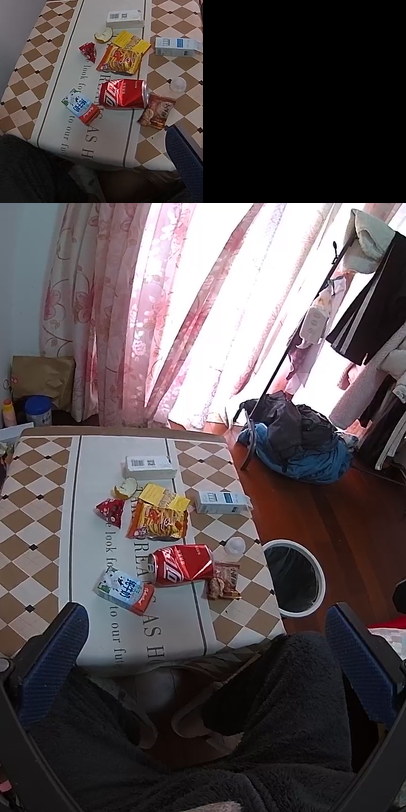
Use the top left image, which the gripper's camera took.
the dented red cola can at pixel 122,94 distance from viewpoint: 490 millimetres
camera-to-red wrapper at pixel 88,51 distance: 586 millimetres
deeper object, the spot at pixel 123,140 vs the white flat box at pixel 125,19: The white flat box at pixel 125,19
